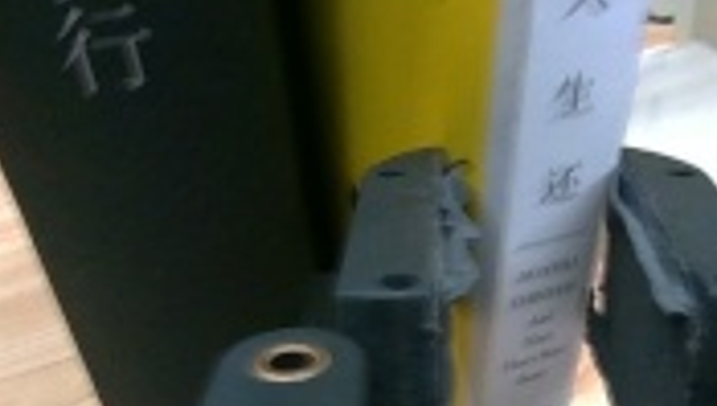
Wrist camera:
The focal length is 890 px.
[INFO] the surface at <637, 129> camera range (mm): 292
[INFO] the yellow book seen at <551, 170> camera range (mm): 87
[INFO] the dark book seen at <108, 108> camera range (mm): 115
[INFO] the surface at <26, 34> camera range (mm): 108
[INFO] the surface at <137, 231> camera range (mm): 127
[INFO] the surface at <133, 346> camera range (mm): 139
